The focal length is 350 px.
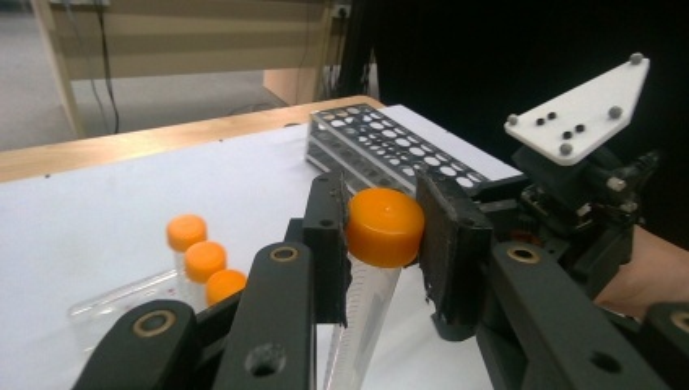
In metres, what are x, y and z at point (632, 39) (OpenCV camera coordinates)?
(0.694, -0.370, 0.836)

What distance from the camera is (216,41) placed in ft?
5.016

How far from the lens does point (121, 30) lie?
1.290 meters

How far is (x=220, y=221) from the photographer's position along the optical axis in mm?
372

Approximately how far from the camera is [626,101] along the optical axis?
0.565 feet

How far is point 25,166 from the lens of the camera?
413 millimetres

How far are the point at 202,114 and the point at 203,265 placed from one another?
6.527 feet

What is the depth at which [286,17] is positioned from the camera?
5.414 ft

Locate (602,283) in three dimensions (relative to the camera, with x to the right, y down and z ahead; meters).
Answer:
(0.139, 0.048, 0.187)

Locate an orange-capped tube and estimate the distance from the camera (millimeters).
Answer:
(385, 226), 95 millimeters

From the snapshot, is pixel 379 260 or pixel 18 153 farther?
pixel 18 153

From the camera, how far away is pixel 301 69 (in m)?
1.899

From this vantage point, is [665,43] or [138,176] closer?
[138,176]

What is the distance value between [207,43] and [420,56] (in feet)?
2.971

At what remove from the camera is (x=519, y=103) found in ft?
3.653

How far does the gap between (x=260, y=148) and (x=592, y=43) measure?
92.9 centimetres

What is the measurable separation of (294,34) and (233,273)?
5.798 feet

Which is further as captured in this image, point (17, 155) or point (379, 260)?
point (17, 155)
